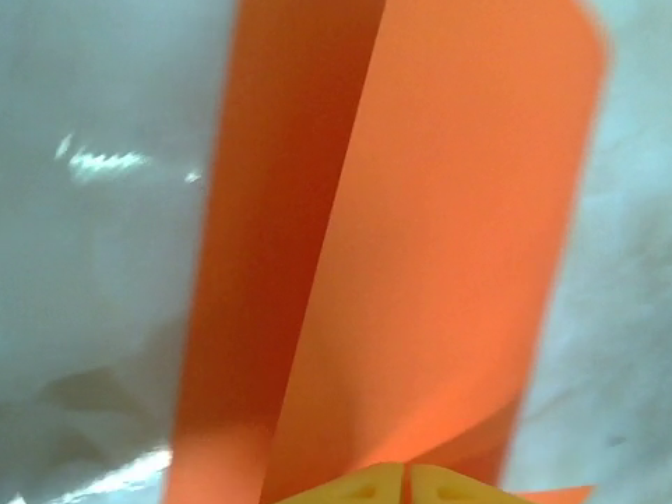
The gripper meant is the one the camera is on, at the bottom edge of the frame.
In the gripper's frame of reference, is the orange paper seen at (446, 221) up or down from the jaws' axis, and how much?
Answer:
up 3.1 cm
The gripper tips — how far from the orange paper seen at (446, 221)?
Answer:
6.0 cm
